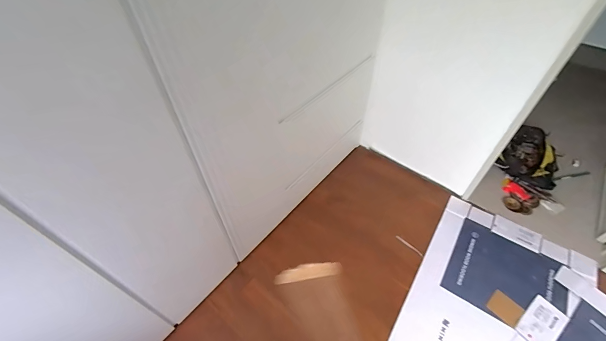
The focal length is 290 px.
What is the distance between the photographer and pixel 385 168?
6.476ft

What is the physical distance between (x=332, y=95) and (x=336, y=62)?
0.582 feet

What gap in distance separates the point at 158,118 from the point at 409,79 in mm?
1386

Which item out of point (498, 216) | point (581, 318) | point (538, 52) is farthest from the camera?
point (498, 216)

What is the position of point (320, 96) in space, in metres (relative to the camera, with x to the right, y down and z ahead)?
(0.088, -0.368, 1.415)

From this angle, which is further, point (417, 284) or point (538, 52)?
point (417, 284)

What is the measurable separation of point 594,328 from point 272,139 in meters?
1.73

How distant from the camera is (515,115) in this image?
53.32 inches

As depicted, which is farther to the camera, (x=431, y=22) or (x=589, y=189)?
(x=589, y=189)

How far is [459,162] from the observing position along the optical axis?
5.663 feet

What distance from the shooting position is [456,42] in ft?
4.60

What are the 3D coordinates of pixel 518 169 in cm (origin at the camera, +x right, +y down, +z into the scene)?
(138.0, -0.7, 181.2)

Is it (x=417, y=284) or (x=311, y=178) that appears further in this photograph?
(x=311, y=178)

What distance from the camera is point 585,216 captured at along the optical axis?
63.73 inches

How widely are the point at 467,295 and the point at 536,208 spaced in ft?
2.49

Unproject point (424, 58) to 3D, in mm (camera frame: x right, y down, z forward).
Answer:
(657, -605, 1532)

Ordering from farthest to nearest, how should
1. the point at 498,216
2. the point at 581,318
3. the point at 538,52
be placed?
1. the point at 498,216
2. the point at 581,318
3. the point at 538,52

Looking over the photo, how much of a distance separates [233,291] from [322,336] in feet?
1.63

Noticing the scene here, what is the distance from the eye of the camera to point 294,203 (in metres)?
1.73

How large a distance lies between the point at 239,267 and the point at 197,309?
273 mm

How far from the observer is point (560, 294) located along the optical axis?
1.43 metres

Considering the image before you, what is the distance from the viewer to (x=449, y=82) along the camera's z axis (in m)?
1.55

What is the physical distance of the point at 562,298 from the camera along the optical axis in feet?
4.64
